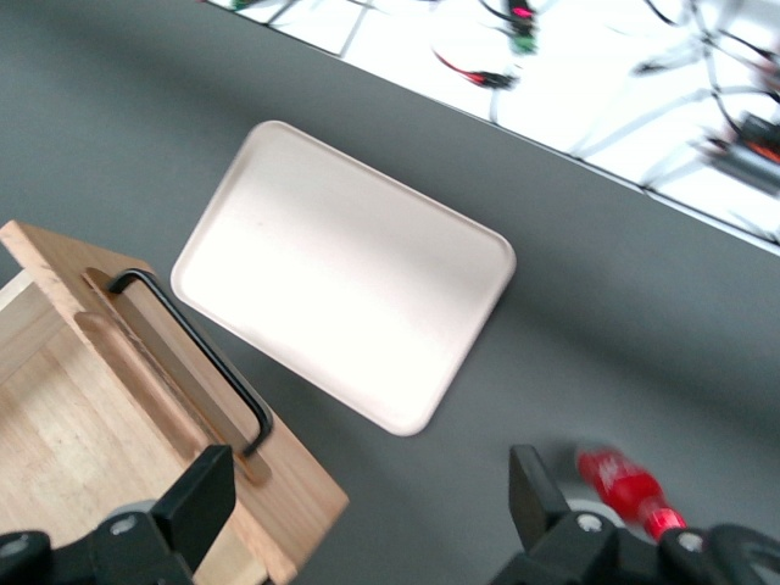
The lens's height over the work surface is 57.6cm.
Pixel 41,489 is 19.7cm above the work surface.
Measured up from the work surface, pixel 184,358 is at 25.2cm.
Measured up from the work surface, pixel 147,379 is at 28.8cm.
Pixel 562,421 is 0.0cm above the work surface.
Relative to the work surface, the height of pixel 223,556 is 24.4cm.
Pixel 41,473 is 19.8cm above the work surface.
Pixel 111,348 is 29.3cm above the work surface.
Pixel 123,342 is 29.0cm above the work surface.
